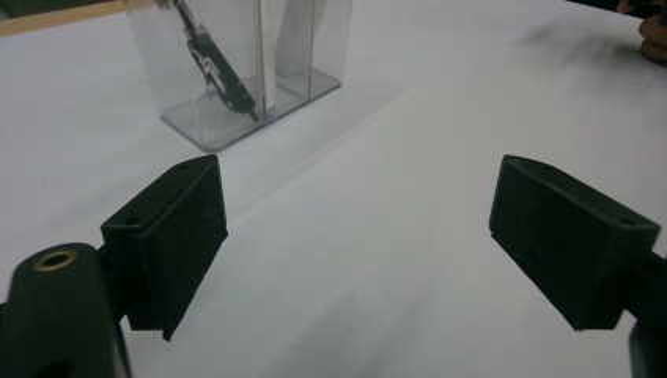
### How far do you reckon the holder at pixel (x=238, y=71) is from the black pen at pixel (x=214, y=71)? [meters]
0.015 m

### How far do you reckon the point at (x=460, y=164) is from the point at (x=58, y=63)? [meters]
0.311 m

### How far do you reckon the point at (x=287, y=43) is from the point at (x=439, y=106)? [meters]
0.129 m

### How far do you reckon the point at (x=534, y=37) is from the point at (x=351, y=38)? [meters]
0.216 m

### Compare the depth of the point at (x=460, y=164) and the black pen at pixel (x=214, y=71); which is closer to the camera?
The black pen at pixel (x=214, y=71)

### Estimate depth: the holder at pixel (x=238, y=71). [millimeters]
185 mm

